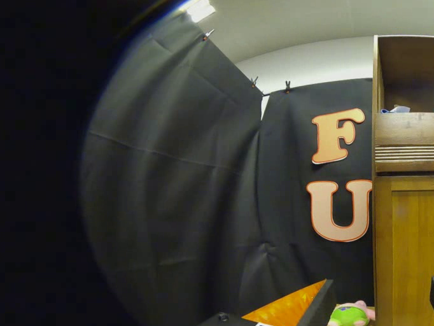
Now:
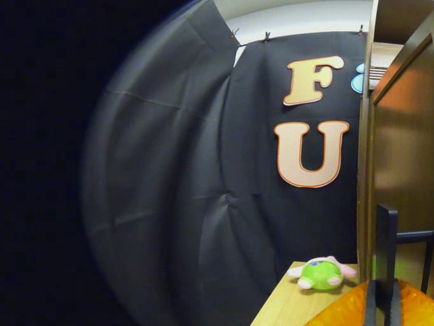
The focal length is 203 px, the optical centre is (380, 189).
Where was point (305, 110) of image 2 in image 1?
[332, 168]
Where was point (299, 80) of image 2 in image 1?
[324, 137]
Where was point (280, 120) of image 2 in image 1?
[311, 179]
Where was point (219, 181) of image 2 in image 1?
[258, 231]
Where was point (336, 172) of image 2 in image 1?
[365, 228]
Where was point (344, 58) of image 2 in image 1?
[364, 111]
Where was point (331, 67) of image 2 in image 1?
[353, 121]
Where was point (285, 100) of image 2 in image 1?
[313, 159]
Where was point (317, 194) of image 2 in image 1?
[349, 247]
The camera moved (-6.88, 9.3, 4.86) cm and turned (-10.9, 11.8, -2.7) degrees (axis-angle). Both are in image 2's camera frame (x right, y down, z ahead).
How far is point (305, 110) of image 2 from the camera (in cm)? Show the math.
Match in image 1: (332, 168)
Lens distortion: too large to triangulate
Depth ~ 80.9 cm
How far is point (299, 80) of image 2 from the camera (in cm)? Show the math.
Match in image 1: (324, 137)
Lens distortion: too large to triangulate
Depth ~ 79.5 cm
